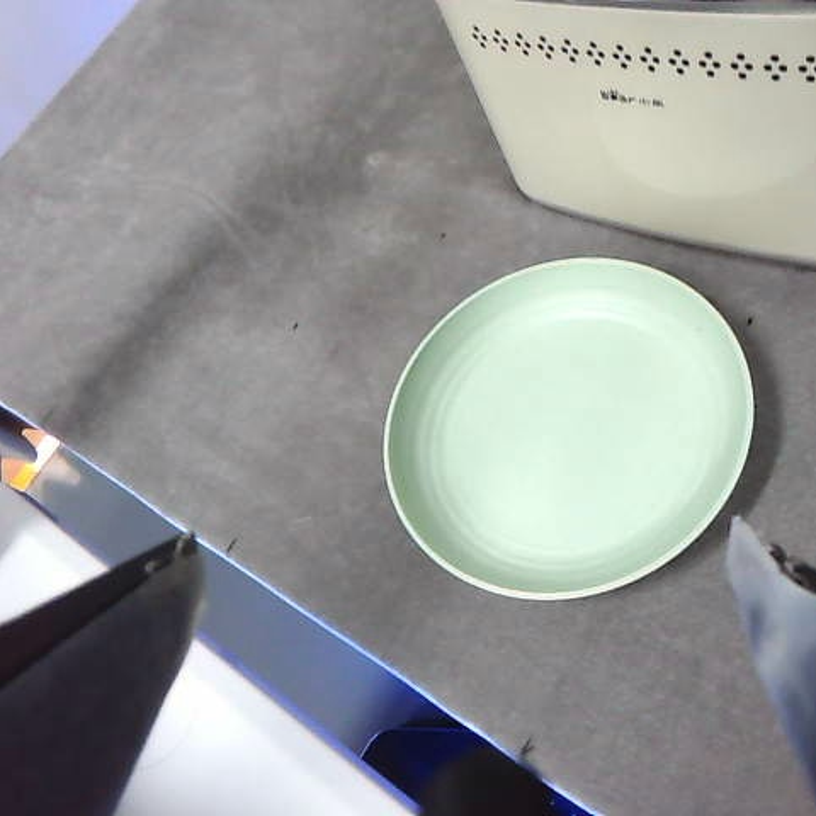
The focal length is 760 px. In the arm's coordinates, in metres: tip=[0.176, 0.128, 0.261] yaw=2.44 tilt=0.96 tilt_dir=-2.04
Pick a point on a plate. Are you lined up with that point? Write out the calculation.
Plate: pixel (572, 427)
Where the gripper would land, going straight down: (648, 754)
Offset right in the picture ~ -0.022 m
Offset up in the picture ~ 0.165 m
Picture right, in the arm's axes = (cos(yaw), sin(yaw)) = (cos(2.44), sin(2.44)) = (-0.764, 0.645)
Picture up, in the arm's axes = (-sin(yaw), cos(yaw)) = (-0.645, -0.764)
Move = offset right * picture right + offset up * picture up = -0.022 * (-0.764, 0.645) + 0.165 * (-0.645, -0.764) = (-0.090, -0.140) m
Target = tip + move = (0.176, 0.128) + (-0.090, -0.140) = (0.086, -0.012) m
Length of the move = sqrt((-0.090)**2 + (-0.140)**2) = 0.166 m
Lined up (within 0.02 m)? 0.166 >= 0.02, so no
